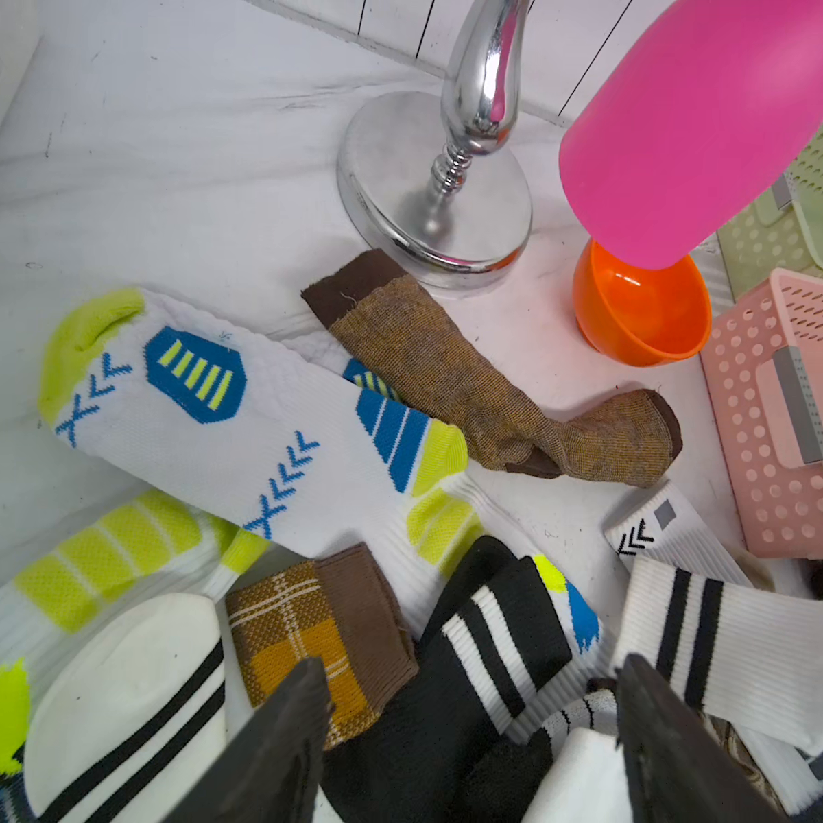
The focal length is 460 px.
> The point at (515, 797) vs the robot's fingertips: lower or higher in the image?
lower
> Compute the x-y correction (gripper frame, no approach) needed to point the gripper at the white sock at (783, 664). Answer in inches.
6.7 right, 5.1 down
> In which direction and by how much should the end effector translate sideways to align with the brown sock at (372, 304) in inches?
1.8 left
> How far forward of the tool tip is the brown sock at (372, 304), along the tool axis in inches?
7.4
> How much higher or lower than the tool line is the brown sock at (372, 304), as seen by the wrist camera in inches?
0.9 up
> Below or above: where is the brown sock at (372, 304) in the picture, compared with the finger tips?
above
